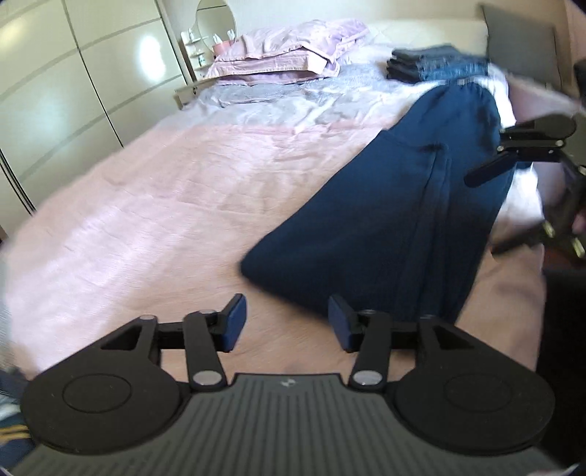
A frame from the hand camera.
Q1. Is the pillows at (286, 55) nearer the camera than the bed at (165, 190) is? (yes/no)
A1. no

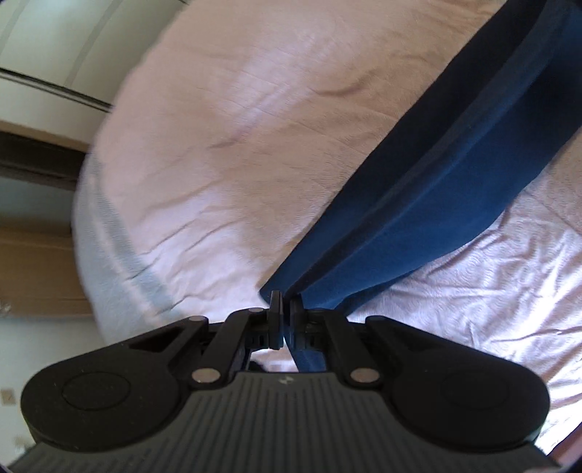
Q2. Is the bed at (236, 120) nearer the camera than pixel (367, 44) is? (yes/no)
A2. no

